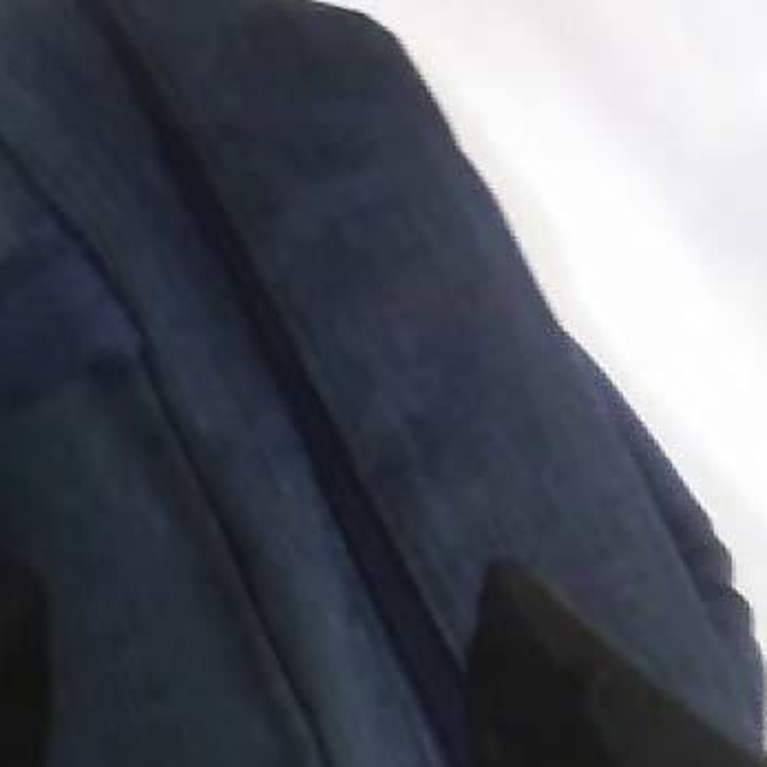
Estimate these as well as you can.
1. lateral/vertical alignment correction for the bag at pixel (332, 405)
1.1 centimeters to the right, 1.0 centimeters up
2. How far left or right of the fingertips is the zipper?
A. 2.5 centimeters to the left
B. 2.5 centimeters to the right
B
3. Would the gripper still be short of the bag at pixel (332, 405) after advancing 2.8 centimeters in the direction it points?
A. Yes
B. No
A
